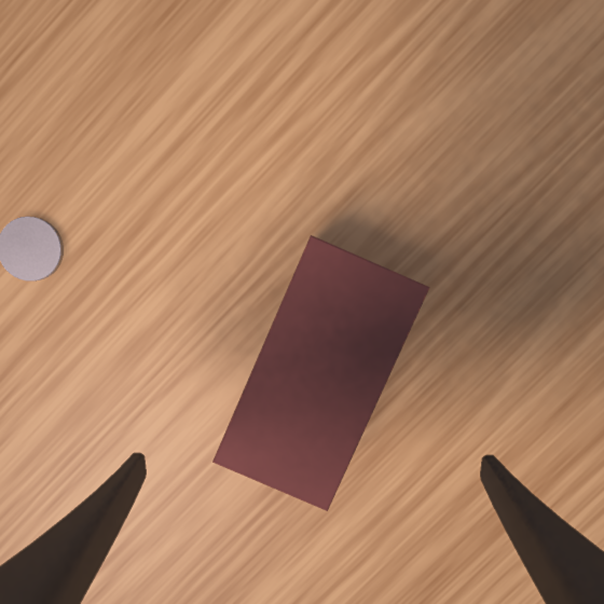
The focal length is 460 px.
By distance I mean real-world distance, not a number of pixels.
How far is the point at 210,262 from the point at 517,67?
11.6 cm

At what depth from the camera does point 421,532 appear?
15.7 centimetres

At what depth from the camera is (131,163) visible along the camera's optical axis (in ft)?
0.489

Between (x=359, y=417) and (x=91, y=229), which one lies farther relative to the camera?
(x=91, y=229)

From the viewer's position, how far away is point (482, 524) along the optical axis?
156 millimetres

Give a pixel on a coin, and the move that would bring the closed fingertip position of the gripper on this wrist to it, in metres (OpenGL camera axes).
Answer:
[30,248], offset (-0.091, 0.059, -0.034)

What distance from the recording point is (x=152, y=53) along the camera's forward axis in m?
0.146

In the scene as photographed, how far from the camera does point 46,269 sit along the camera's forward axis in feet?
0.491

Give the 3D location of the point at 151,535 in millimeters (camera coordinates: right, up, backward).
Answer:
(-52, -81, -158)

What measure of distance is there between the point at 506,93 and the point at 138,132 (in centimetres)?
11.9

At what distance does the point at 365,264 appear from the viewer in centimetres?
12.4

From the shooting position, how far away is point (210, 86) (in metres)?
0.147

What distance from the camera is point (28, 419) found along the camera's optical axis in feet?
0.511

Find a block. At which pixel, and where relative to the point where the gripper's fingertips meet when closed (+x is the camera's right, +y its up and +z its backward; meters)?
(320, 372), offset (0.003, 0.022, -0.010)

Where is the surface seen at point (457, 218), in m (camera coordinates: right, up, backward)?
(0.051, 0.027, -0.149)

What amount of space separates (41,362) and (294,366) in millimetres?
91

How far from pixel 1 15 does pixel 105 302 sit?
0.318 feet

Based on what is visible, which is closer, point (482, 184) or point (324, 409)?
point (324, 409)
